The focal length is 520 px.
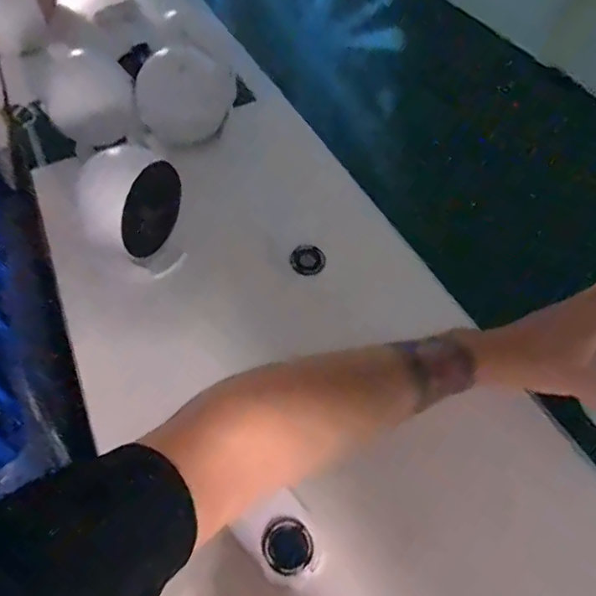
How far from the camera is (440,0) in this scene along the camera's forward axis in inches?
44.13

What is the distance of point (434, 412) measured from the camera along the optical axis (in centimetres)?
52.8

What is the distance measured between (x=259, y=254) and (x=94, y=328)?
225 mm

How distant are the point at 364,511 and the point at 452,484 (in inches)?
3.46

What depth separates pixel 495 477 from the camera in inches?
19.39

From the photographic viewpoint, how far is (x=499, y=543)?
0.471 m

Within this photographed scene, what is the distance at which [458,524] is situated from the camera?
0.489 meters

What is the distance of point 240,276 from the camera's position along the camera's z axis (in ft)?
2.192

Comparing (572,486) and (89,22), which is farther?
(89,22)

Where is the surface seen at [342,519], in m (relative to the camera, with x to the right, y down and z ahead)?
(0.043, 0.215, 0.511)

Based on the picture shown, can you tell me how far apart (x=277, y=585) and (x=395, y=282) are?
431 millimetres

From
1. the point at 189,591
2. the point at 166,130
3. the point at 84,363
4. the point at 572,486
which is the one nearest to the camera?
the point at 189,591

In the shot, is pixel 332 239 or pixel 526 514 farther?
pixel 332 239

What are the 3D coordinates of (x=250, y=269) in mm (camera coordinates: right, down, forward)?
(-62, -37, 673)

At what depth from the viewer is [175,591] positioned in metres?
0.393

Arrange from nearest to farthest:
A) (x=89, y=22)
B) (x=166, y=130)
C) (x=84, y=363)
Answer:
(x=84, y=363) → (x=166, y=130) → (x=89, y=22)

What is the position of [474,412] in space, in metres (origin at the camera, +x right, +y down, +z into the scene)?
(0.170, 0.111, 0.515)

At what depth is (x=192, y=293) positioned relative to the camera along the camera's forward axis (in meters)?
0.632

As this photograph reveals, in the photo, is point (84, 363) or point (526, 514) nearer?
point (526, 514)

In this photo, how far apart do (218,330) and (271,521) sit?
0.294 meters

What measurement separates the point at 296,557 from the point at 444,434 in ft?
0.637

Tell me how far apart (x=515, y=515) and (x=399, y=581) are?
0.391 ft

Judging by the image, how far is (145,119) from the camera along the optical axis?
0.689m
